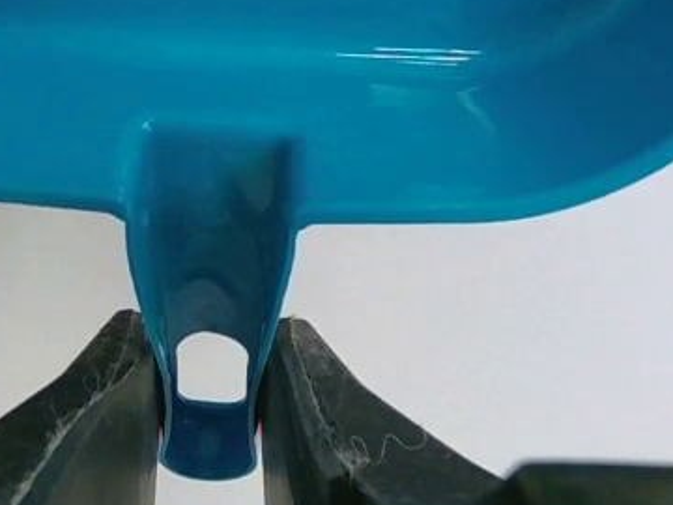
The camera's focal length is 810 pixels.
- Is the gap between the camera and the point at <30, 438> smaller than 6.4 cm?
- no
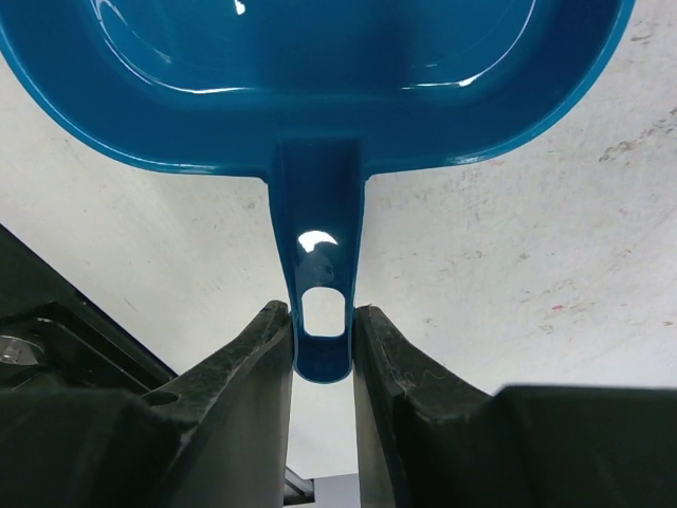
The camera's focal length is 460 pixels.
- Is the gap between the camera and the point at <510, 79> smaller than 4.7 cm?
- no
